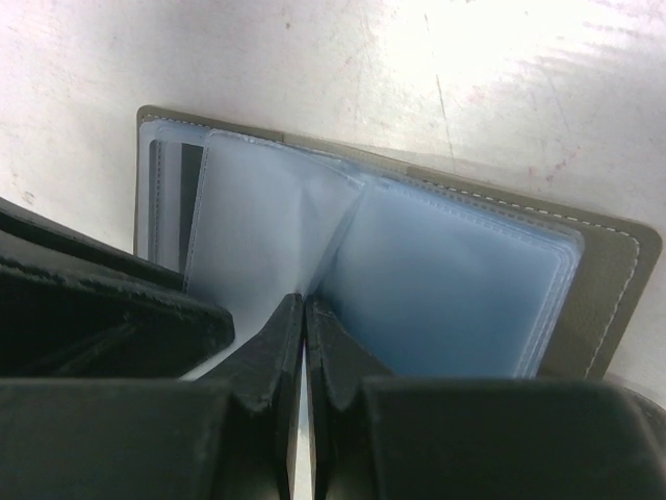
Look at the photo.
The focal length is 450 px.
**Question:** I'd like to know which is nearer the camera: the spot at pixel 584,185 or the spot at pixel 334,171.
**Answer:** The nearer to the camera, of the spot at pixel 584,185 and the spot at pixel 334,171, is the spot at pixel 584,185.

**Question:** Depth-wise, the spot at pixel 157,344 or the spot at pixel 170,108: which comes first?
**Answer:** Between the spot at pixel 157,344 and the spot at pixel 170,108, the one more in the foreground is the spot at pixel 157,344.

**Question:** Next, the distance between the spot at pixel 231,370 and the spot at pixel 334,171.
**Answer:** The spot at pixel 231,370 and the spot at pixel 334,171 are 7.1cm apart.

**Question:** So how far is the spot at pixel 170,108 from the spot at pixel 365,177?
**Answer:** Between the spot at pixel 170,108 and the spot at pixel 365,177, the distance is 7.9cm.

